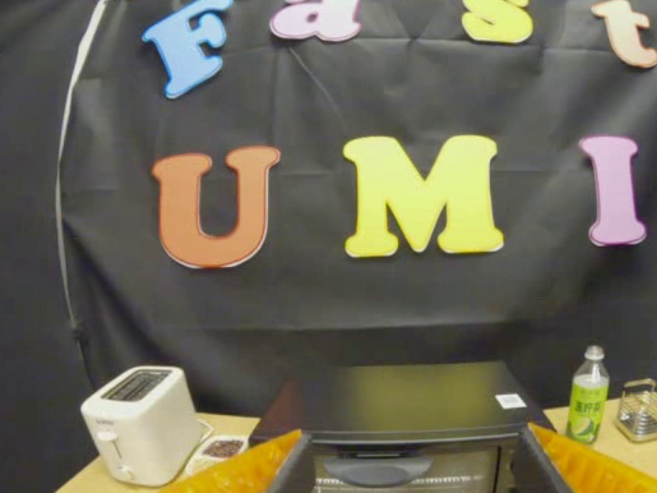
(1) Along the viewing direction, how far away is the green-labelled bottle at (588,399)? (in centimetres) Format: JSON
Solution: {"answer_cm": 49.0}
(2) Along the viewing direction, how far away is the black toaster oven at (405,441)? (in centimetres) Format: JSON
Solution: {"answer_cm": 35.6}
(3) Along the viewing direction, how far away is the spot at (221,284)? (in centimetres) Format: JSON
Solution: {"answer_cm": 91.3}
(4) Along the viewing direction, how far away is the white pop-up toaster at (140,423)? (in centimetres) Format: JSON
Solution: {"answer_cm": 49.6}
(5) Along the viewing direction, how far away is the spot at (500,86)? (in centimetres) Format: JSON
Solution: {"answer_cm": 92.3}
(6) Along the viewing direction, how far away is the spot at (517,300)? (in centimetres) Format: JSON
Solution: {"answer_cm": 82.0}
